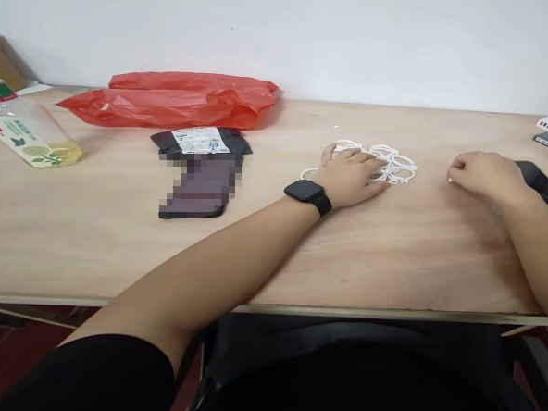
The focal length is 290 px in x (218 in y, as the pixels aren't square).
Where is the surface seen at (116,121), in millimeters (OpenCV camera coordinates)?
(-306, -229, 641)

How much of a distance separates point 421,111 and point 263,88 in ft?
1.29

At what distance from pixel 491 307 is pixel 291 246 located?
24.0cm

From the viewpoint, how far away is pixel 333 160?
42.5cm

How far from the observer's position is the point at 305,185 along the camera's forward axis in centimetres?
38.6

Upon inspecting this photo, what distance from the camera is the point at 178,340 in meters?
0.30

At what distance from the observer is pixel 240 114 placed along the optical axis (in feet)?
1.94

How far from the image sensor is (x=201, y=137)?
0.57 metres

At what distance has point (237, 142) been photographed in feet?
1.88

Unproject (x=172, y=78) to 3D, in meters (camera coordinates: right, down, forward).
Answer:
(-0.235, -0.390, 0.678)

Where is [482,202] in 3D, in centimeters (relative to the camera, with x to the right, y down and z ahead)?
(33.3, 0.2, 40.9)

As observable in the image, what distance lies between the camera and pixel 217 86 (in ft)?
2.14

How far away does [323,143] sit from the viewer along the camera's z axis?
0.56 m

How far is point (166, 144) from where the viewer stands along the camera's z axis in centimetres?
56.4

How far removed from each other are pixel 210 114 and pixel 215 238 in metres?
0.38

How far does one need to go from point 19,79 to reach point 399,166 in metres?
0.95

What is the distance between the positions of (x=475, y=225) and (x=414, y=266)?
13.6 cm

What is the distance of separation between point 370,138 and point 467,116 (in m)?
0.29
